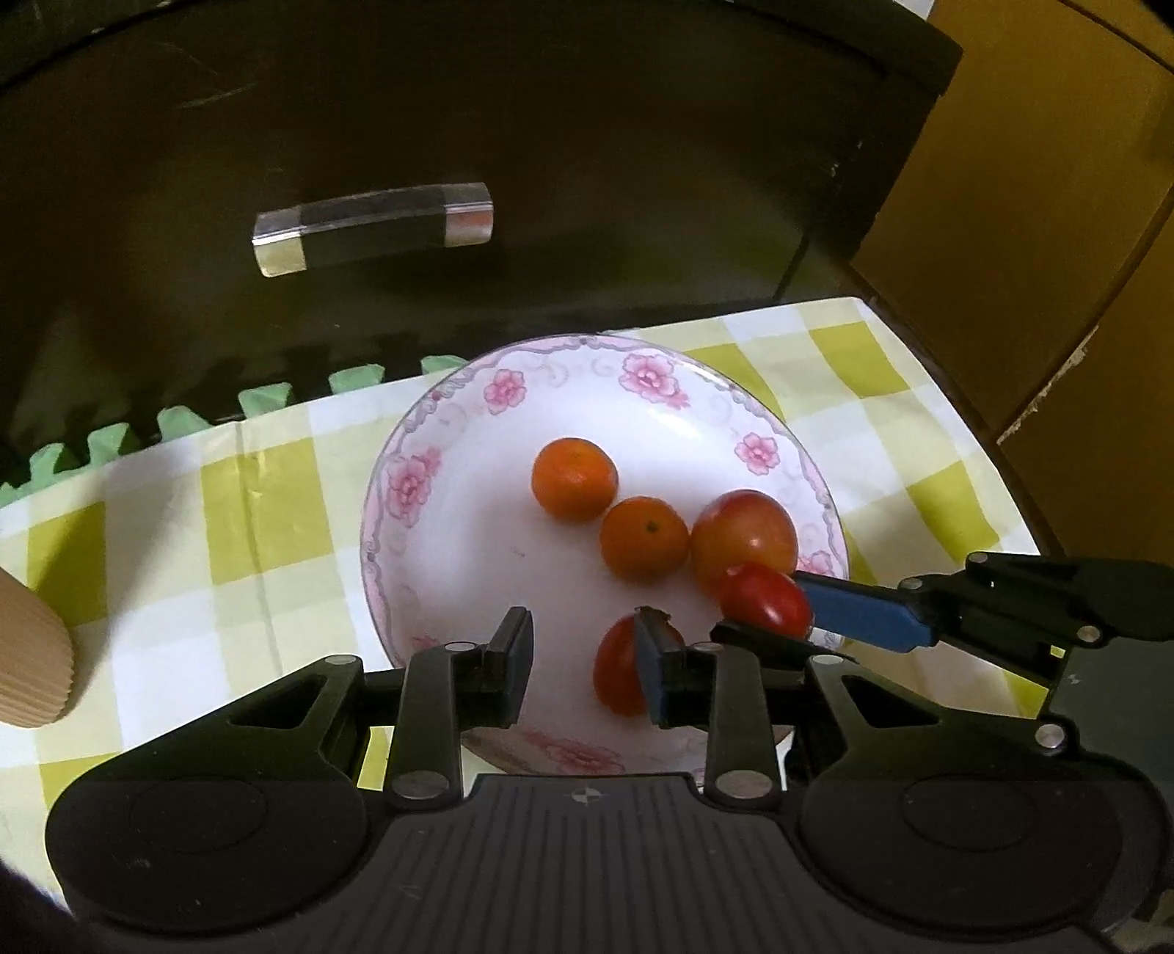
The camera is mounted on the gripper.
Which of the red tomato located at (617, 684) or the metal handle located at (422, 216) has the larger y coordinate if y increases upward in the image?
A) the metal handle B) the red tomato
A) the metal handle
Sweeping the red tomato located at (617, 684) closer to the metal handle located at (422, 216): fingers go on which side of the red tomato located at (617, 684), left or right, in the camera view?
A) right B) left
A) right
